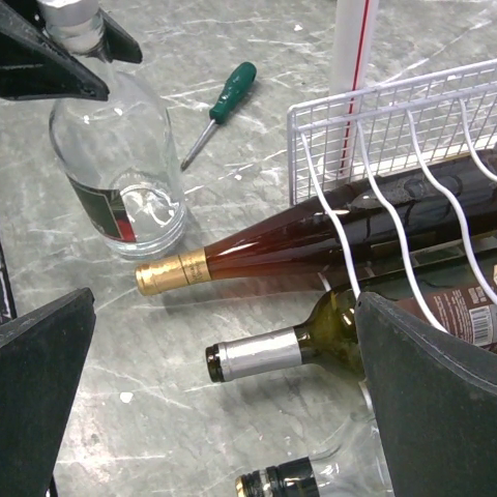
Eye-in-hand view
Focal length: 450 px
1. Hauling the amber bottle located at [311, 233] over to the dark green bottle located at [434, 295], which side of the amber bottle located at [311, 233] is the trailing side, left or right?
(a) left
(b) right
(a) left
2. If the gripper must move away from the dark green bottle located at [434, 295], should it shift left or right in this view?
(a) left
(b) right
(a) left
